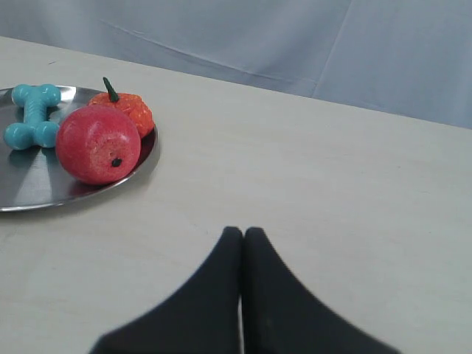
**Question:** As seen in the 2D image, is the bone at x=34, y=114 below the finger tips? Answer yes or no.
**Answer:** no

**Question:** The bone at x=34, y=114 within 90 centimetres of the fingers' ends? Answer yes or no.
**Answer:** yes

